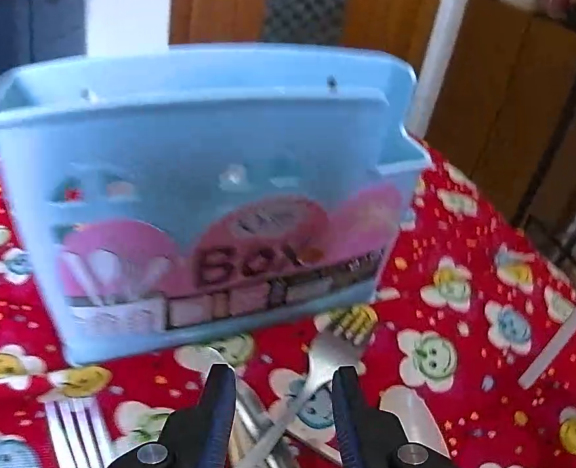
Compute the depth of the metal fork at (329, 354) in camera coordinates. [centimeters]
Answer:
20.0 cm
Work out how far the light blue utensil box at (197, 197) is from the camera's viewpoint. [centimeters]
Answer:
14.4 cm
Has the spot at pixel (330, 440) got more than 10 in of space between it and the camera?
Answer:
no
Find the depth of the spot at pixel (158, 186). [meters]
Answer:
0.136 m
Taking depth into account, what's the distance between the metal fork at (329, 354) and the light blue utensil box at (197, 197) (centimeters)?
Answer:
10.8 cm
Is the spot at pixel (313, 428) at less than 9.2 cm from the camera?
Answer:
no
